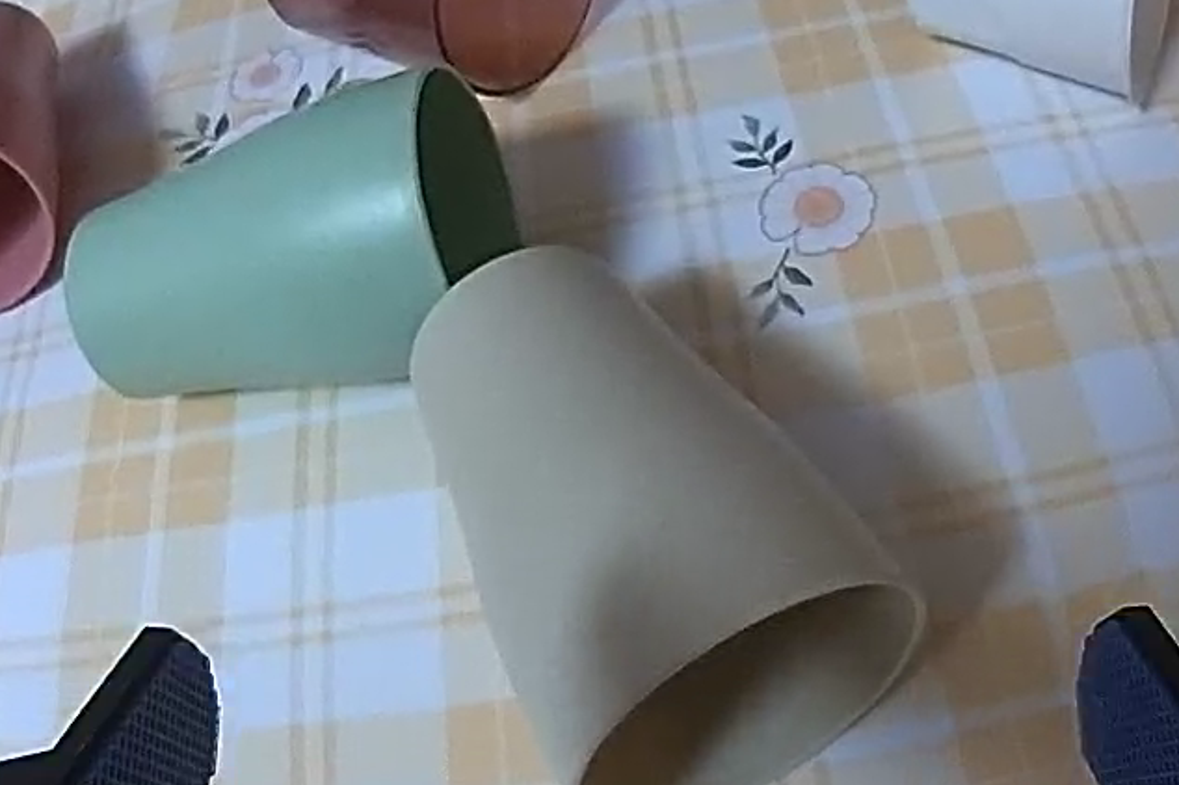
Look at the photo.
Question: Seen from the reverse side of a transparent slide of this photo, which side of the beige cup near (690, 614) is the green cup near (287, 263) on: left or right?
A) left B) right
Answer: B)

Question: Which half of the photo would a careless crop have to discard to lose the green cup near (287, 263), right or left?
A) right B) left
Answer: B)

